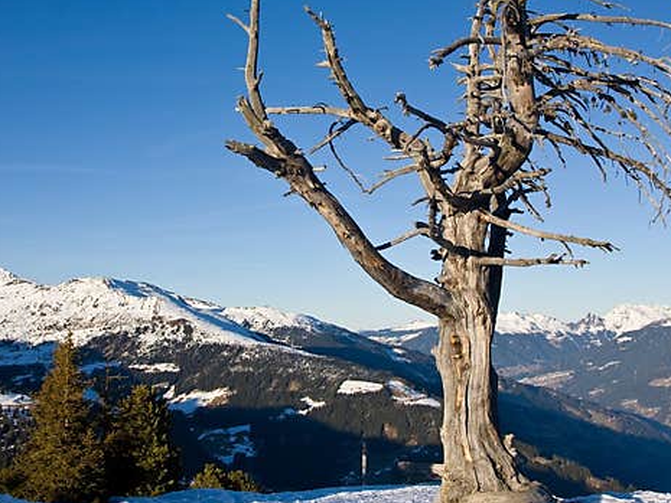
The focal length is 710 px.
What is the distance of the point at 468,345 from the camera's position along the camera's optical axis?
1222cm

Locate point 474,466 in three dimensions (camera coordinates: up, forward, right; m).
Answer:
(-3.52, 11.91, 2.25)

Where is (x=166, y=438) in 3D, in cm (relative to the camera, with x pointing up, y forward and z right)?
(-1034, 3916, -939)

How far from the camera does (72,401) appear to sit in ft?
114

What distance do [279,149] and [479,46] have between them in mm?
4697

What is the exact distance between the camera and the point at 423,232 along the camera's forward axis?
1127cm

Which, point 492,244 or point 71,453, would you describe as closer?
point 492,244

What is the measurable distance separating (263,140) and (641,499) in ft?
31.8

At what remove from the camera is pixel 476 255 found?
459 inches

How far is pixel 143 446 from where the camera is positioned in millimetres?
37616

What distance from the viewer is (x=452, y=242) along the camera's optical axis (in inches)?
475

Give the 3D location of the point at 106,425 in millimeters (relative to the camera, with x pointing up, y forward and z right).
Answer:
(-9588, 38817, -12681)

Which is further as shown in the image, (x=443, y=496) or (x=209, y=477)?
(x=209, y=477)

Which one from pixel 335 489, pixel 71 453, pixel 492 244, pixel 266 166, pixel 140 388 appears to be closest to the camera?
pixel 266 166

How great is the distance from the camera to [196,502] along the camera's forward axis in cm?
1698

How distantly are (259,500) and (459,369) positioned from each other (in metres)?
8.40

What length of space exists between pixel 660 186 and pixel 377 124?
204 inches

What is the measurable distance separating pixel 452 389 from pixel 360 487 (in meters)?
10.5

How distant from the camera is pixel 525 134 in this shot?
1168 centimetres

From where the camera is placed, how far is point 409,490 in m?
20.2

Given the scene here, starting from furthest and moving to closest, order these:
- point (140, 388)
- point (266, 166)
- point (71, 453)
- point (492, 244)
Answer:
point (140, 388), point (71, 453), point (492, 244), point (266, 166)

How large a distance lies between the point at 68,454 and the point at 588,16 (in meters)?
30.2

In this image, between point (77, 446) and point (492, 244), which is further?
point (77, 446)
